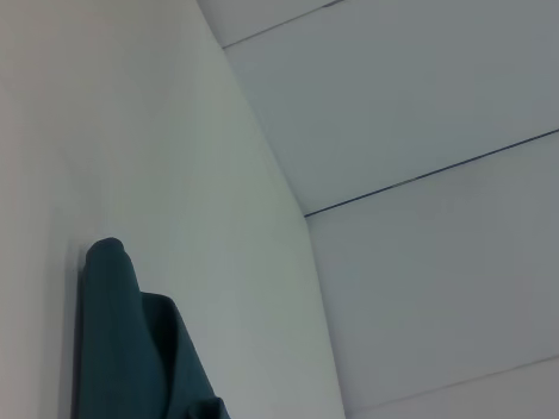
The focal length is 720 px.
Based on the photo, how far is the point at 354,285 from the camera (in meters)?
1.153

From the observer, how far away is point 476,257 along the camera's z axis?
1105mm

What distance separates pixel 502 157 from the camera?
121.3 cm

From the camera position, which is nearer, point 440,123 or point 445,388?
point 445,388

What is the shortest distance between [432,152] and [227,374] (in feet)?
2.465

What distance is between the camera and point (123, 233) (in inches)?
17.37

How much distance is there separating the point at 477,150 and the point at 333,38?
34.0 centimetres

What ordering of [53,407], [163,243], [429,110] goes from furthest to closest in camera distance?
1. [429,110]
2. [163,243]
3. [53,407]

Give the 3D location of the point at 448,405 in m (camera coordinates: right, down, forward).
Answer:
(0.222, 0.259, 0.967)

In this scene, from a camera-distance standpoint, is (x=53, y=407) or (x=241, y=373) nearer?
(x=53, y=407)

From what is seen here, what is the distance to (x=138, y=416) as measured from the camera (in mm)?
329

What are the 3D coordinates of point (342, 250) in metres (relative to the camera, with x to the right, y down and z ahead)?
(0.104, 0.068, 1.207)

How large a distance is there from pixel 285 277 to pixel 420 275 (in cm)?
28.6

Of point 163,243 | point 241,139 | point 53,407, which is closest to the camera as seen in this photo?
point 53,407

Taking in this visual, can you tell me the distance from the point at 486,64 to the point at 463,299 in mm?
347

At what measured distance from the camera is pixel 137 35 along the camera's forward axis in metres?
0.629

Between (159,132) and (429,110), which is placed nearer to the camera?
(159,132)

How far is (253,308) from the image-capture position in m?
0.703

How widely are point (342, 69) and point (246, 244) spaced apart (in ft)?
1.324

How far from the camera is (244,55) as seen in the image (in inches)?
40.04

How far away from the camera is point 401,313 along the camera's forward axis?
3.568ft

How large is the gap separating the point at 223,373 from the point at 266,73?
0.595m

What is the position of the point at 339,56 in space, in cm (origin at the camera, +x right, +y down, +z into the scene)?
(8.4, -21.7, 104.9)
